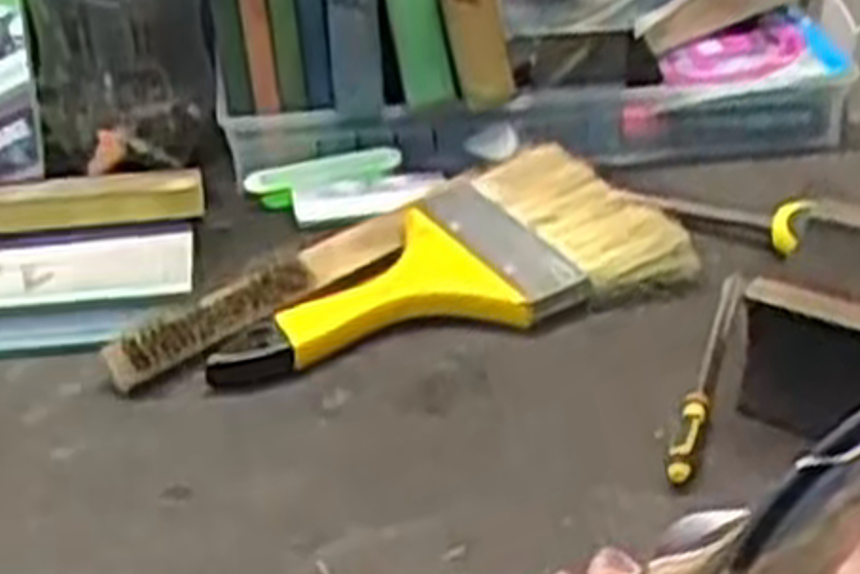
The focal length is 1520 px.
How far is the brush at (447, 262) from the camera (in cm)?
71.6
